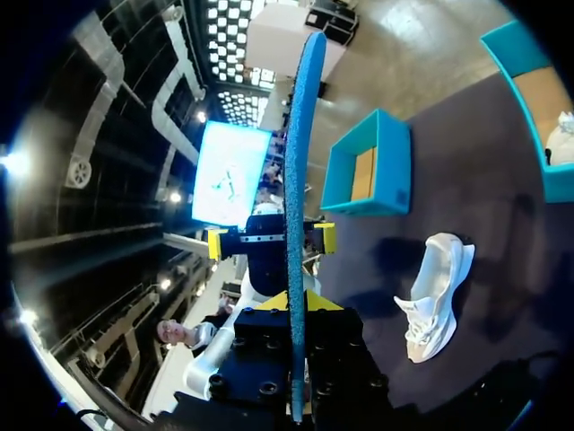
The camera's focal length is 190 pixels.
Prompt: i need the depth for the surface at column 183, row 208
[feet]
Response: 20.6 ft

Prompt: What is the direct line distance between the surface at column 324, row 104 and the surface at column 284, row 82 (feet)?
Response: 7.8 ft

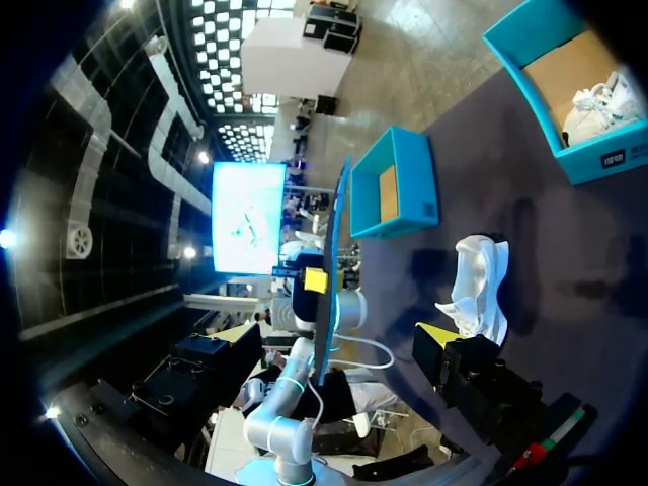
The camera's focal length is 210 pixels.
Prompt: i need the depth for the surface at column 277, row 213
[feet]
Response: 5.9 ft

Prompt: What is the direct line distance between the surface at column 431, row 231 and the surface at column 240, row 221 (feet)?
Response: 5.3 ft

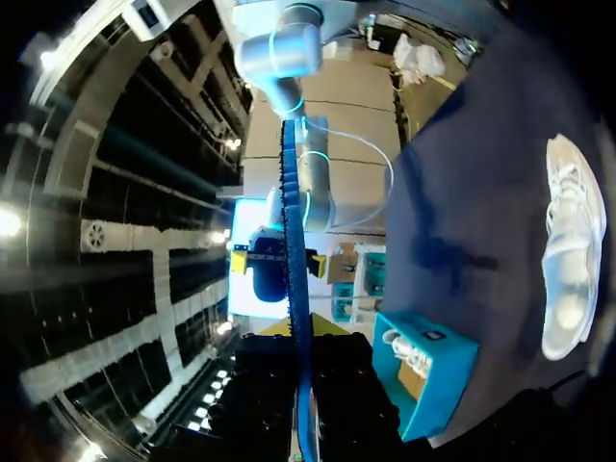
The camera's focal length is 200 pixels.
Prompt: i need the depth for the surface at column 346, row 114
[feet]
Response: 6.8 ft

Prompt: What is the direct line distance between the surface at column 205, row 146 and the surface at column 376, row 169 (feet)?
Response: 16.7 ft

